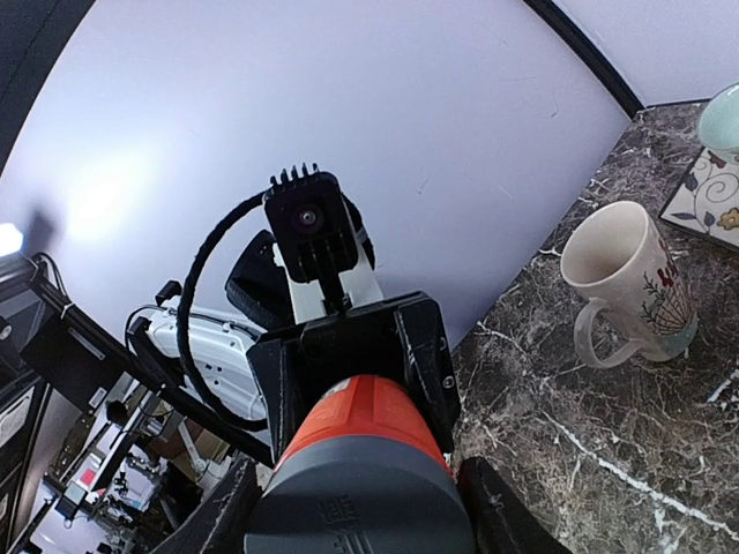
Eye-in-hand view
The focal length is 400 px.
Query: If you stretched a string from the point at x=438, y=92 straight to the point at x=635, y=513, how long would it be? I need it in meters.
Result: 0.629 m
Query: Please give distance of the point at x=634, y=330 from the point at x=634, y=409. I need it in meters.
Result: 0.082 m
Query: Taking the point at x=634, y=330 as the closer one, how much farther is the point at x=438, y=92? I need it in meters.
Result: 0.319 m
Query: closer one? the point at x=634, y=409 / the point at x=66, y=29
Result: The point at x=634, y=409
